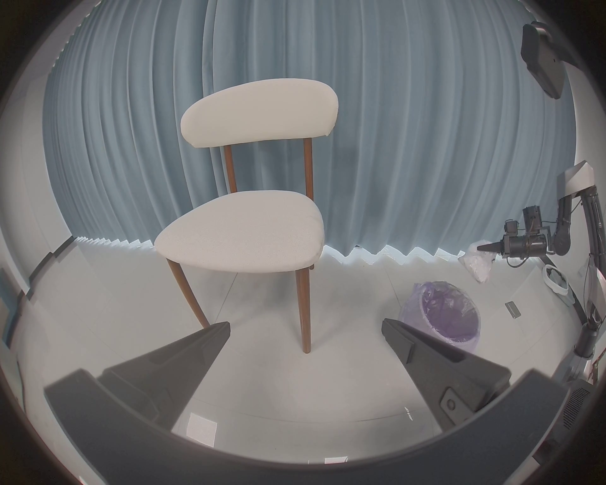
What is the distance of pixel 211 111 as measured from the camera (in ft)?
1.167

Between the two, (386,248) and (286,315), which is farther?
(386,248)

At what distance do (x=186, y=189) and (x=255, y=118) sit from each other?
2.046 ft

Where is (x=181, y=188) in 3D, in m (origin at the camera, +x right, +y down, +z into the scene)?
(-0.663, -0.294, 0.741)

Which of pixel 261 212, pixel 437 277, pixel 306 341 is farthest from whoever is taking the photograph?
pixel 437 277

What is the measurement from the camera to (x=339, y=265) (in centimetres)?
87.4

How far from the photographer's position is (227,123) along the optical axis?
390 millimetres

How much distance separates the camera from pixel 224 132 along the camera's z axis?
1.338 feet

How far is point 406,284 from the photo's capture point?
2.432 ft

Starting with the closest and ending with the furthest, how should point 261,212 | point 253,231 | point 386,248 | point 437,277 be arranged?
point 253,231
point 261,212
point 437,277
point 386,248

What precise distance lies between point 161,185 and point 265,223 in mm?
892

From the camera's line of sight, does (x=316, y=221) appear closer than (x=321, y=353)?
Yes

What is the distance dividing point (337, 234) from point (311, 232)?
580mm

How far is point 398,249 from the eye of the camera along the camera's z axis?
88.9 cm

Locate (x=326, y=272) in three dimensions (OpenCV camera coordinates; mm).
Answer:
(121, 155, 833)

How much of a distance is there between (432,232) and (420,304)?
666 millimetres

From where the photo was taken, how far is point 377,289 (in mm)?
730

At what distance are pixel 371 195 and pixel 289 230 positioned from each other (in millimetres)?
593

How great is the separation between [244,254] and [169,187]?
0.812 metres

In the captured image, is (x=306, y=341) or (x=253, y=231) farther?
(x=306, y=341)

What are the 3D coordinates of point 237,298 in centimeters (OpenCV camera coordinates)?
(-29.4, 25.3, 68.5)

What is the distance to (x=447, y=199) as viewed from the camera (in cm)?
69.1

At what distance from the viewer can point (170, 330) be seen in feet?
1.699
